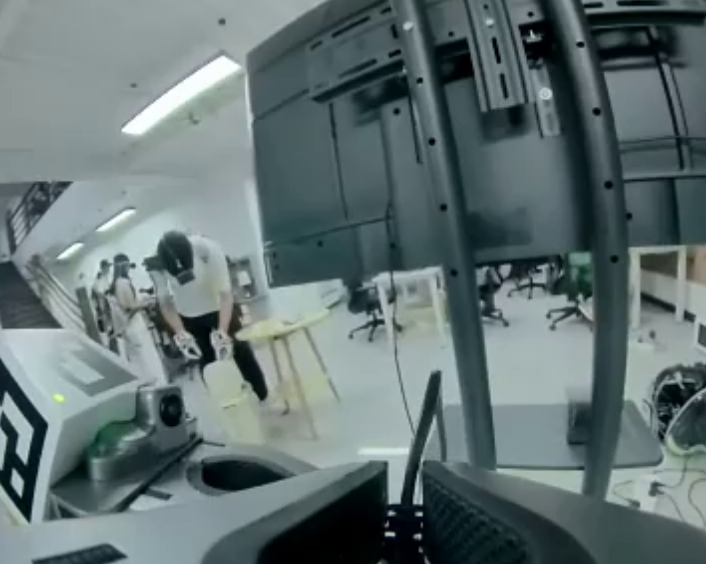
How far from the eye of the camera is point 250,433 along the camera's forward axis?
1.709 m

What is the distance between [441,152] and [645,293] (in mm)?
3795

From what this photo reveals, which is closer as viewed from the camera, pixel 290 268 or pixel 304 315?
pixel 290 268

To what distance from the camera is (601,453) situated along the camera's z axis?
1.084ft

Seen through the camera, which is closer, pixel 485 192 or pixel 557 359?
pixel 485 192

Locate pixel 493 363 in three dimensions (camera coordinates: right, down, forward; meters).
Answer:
(1.108, 0.647, 2.173)

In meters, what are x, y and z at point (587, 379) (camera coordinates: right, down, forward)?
(1.526, 0.629, 1.553)

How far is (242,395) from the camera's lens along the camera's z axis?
66.81 inches

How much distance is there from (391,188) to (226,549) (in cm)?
55.9

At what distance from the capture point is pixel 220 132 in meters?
3.275

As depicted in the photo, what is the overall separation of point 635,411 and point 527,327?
2.546 metres

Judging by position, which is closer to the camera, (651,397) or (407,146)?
(407,146)

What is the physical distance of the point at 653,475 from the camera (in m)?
0.697

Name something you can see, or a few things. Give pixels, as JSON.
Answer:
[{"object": "cable", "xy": [405, 405]}]

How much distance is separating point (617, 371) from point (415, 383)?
2.010m

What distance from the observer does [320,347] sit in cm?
364.4

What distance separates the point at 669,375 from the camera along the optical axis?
85.5 cm

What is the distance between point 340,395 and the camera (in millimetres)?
2302
